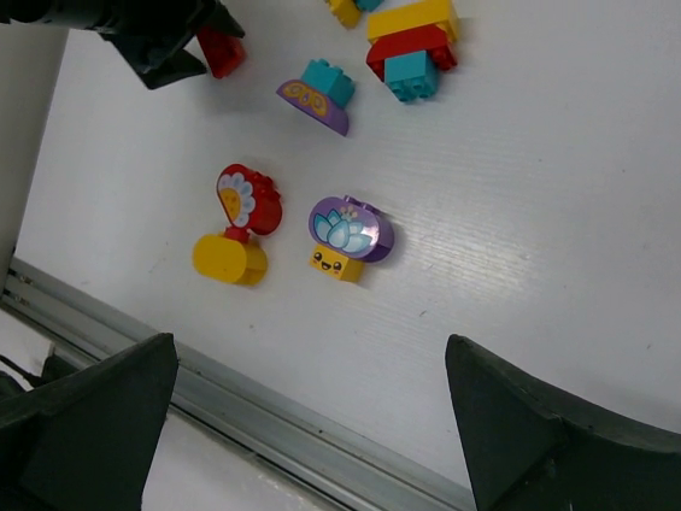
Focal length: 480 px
jaw tip to the yellow brick @ x=404, y=23 distance - 0.30 metres
fingertips → the teal brick @ x=411, y=77 - 0.27 metres
